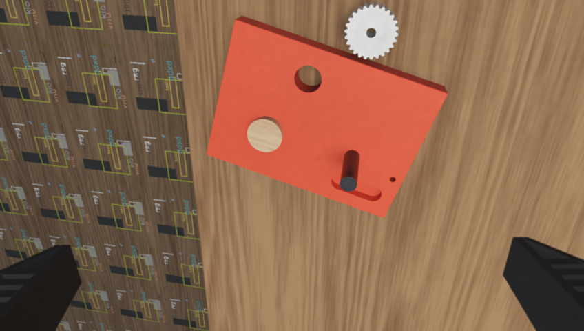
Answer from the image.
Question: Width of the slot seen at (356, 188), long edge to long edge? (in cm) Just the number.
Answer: 1.9

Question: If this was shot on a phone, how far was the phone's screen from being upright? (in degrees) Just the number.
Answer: 60

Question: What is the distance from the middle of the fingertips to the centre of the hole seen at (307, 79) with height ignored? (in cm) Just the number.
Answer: 6.4

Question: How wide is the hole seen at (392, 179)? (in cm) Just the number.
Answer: 0.7

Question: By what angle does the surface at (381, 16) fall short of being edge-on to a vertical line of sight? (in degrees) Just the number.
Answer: 90

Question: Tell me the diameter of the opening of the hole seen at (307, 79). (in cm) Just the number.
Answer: 2.7

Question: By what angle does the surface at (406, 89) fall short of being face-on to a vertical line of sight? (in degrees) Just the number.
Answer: 0

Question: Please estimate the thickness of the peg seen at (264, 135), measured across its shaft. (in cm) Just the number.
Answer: 3.7

